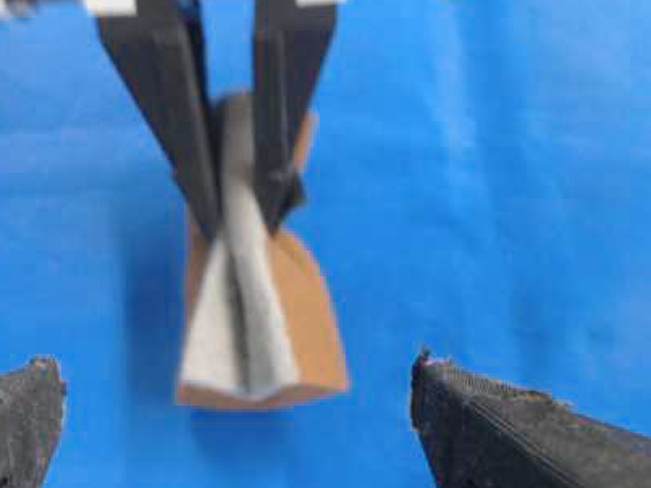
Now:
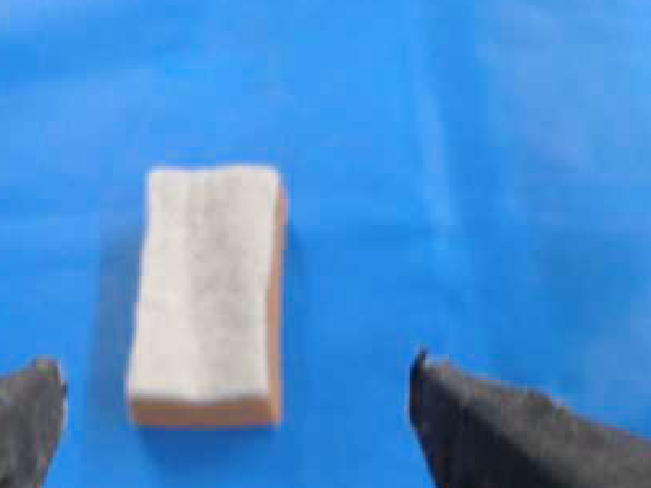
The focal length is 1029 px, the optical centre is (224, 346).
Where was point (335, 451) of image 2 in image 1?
[340, 408]
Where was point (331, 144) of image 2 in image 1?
[337, 46]
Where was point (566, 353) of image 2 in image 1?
[601, 295]
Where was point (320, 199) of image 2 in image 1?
[324, 112]
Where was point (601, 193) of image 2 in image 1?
[645, 106]
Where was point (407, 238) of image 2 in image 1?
[423, 159]
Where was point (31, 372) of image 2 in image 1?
on the gripper
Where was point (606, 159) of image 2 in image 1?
out of view
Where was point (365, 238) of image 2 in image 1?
[376, 158]
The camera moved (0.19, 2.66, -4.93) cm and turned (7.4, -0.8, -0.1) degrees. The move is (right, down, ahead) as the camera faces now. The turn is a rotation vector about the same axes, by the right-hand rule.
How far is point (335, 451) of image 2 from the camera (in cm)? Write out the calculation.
In image 1: (340, 408)
Lens distortion: small
Without the rotation = (340, 408) rotated by (-7.4, 0.8, 0.1) degrees = (356, 544)
Parallax in y = 544 − 451 = 93 px
Pixels from centre = 544 − 346 = 198 px
Depth = (focal length × move down − pixels from centre × move ahead) / parallax = (1029 × 2.66 − 198 × (-4.93)) / 93 = (2737.14 − (-976.14)) / 93 = 3713.28 / 93 = 39.9 cm
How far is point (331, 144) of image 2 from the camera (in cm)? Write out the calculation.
In image 1: (337, 46)
Lens distortion: small
Without the rotation = (337, 46) rotated by (-7.4, 0.8, 0.1) degrees = (349, 186)
Parallax in y = 186 − 144 = 42 px
Pixels from centre = 186 − 346 = -160 px
Depth = (focal length × move down − pixels from centre × move ahead) / parallax = (1029 × 2.66 − (-160) × (-4.93)) / 42 = (2737.14 − 788.8) / 42 = 1948.34 / 42 = 46.4 cm
